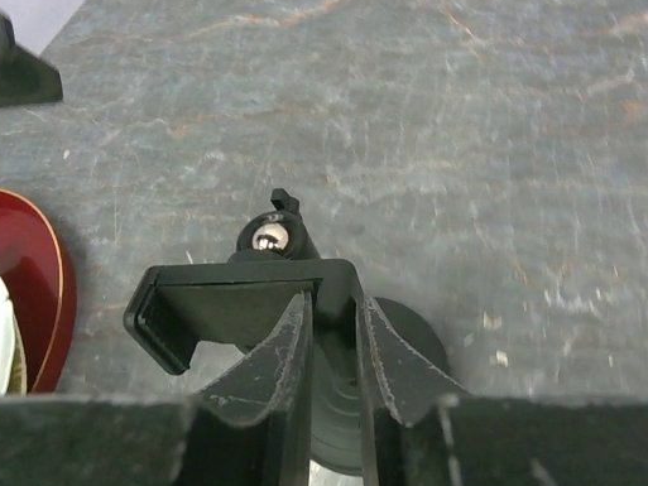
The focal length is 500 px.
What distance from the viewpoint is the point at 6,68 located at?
18.5cm

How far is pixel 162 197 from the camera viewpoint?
44.5 cm

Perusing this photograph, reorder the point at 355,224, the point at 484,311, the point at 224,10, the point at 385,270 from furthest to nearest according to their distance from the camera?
the point at 224,10
the point at 355,224
the point at 385,270
the point at 484,311

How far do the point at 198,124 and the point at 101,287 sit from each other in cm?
17.2

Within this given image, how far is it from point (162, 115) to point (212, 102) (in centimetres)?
5.5

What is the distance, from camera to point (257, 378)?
8.6 cm

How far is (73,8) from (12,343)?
0.52 metres

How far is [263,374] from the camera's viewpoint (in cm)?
8.9

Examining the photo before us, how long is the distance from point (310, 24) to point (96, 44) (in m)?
0.26

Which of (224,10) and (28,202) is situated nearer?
(28,202)

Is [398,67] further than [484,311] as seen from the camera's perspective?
Yes

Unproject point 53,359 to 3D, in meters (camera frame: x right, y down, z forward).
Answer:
(-0.205, 0.088, 0.382)

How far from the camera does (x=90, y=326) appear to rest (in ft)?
1.33

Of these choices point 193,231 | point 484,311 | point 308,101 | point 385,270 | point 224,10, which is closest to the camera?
point 484,311

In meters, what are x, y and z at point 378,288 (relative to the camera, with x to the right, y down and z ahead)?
(0.039, 0.032, 0.352)

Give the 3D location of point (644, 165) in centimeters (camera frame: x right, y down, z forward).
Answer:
(22.5, -5.4, 33.5)

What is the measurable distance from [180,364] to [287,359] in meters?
0.09

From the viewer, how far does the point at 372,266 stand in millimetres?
360

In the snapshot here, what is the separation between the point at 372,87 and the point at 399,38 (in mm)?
60

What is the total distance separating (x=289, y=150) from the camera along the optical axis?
16.81 inches

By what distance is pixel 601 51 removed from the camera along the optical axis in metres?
0.38

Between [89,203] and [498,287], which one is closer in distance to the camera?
[498,287]

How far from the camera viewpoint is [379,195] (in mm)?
384
